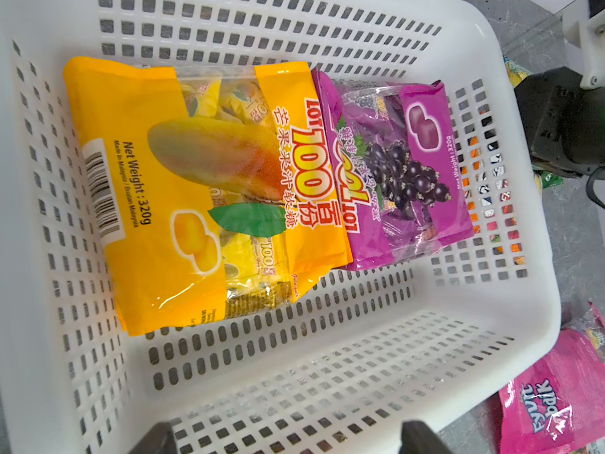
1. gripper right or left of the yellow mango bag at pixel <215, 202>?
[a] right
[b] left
a
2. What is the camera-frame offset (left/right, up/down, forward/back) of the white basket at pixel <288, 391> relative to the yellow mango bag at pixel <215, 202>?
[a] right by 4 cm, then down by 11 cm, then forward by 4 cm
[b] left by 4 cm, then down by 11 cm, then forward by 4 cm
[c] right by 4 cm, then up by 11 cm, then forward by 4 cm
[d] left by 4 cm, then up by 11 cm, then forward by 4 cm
a
